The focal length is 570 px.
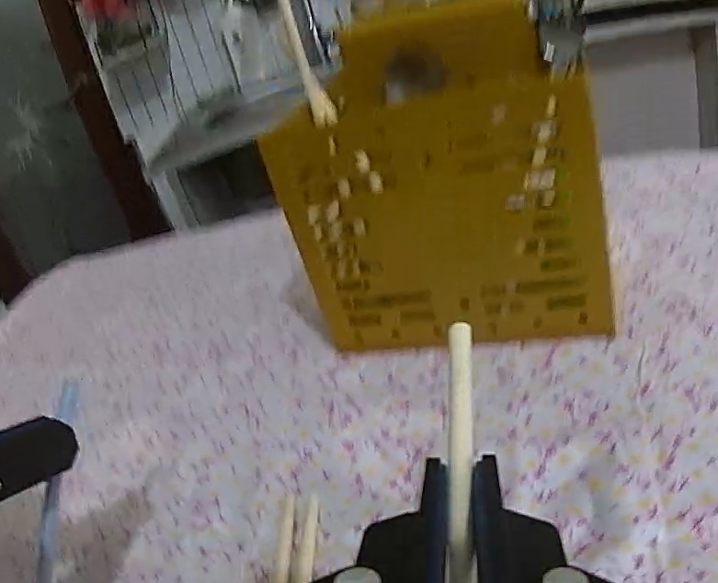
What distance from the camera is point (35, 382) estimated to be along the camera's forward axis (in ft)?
1.37

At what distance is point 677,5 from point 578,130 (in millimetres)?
1113

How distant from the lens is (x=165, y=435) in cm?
30.4

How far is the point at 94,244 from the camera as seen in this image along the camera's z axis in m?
1.60

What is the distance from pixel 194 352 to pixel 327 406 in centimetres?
13.1

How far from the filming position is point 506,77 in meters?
0.28

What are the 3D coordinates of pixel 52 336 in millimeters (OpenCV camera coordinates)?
(-297, 37, 488)

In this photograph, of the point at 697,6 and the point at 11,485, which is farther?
the point at 697,6

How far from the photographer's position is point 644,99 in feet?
3.56

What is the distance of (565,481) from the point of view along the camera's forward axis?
19.6cm

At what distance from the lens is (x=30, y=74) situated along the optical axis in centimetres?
132.3

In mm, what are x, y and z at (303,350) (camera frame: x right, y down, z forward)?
(-33, 34, 330)

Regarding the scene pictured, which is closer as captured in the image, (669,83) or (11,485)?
(11,485)

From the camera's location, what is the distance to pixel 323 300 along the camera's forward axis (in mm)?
300

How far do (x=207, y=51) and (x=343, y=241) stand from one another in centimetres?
133.0

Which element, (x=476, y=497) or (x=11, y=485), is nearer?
(x=476, y=497)

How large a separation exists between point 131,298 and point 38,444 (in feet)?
1.12
